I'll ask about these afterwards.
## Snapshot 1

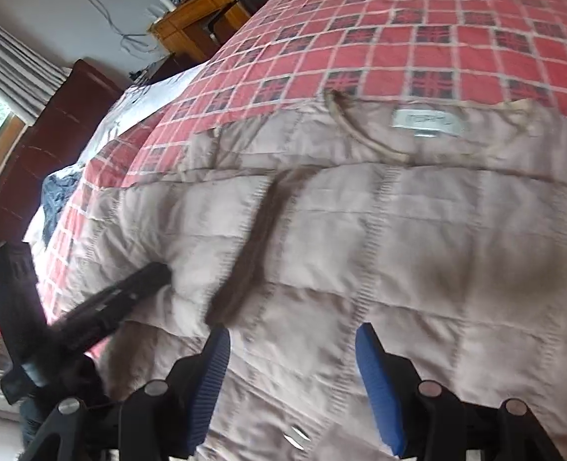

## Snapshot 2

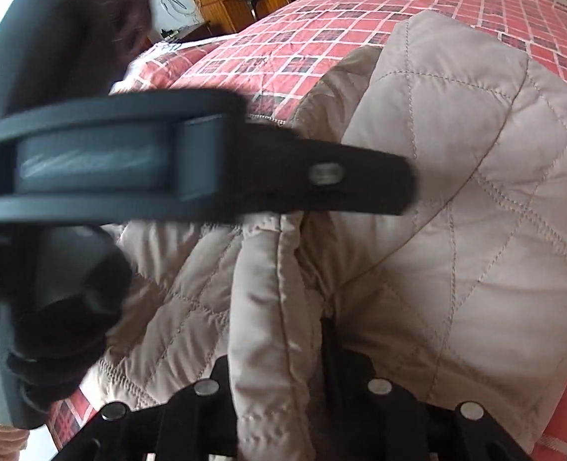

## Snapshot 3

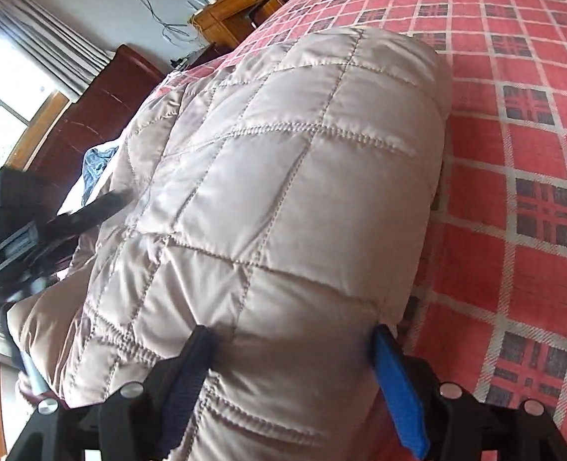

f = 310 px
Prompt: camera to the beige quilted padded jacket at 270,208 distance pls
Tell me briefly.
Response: About 133 mm from the camera.

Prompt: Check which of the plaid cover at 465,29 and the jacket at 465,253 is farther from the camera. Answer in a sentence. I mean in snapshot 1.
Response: The plaid cover lies farther out.

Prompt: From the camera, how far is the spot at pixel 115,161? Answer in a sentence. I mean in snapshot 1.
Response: I'd estimate 499 mm.

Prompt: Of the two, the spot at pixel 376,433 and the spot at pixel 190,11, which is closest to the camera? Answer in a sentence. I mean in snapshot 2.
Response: It's the spot at pixel 376,433.

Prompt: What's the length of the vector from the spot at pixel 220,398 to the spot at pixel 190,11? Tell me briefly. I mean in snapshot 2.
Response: Somewhere around 3452 mm.

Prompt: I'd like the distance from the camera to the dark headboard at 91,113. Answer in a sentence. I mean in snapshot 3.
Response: I'd estimate 2098 mm.

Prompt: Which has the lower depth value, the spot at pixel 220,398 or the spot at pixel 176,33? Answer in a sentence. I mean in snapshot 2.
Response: It's the spot at pixel 220,398.

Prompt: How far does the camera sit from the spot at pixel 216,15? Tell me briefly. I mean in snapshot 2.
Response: Roughly 2493 mm.

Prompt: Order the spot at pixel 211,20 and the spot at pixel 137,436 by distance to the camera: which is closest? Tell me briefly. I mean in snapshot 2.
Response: The spot at pixel 137,436, by the look of it.

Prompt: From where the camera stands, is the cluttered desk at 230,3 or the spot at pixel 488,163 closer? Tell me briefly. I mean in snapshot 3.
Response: Looks like the spot at pixel 488,163.

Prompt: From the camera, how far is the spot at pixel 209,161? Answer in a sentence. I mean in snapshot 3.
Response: It's about 168 mm away.

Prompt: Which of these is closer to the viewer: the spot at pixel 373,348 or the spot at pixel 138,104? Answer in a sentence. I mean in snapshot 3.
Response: The spot at pixel 373,348 is closest.

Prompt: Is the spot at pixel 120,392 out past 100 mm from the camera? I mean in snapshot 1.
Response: Yes.

